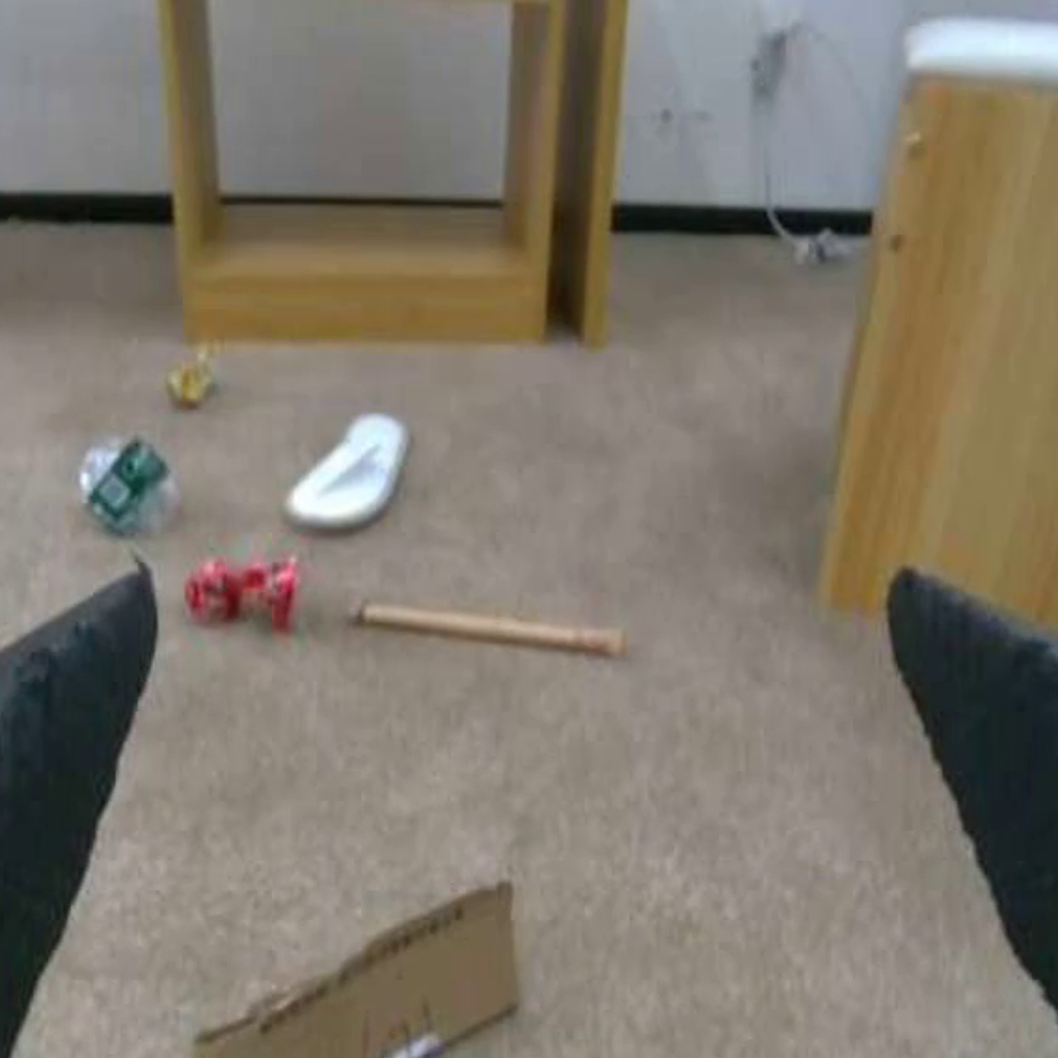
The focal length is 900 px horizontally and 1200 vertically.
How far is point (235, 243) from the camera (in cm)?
152.0
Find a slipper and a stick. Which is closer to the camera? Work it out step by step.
Slipper: pixel (349, 488), depth ≈ 102.5 cm
Stick: pixel (379, 613), depth ≈ 88.1 cm
Depths: 88.1 < 102.5
Closer: stick
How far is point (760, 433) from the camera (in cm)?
125.5
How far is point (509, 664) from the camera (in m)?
0.85
